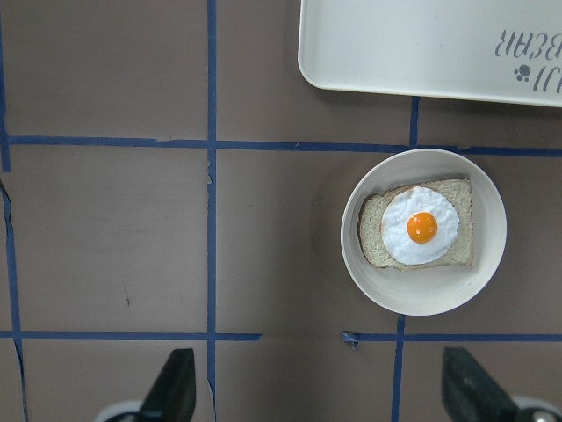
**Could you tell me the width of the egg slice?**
about 9 centimetres

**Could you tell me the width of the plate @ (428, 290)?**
about 20 centimetres

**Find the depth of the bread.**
about 48 centimetres

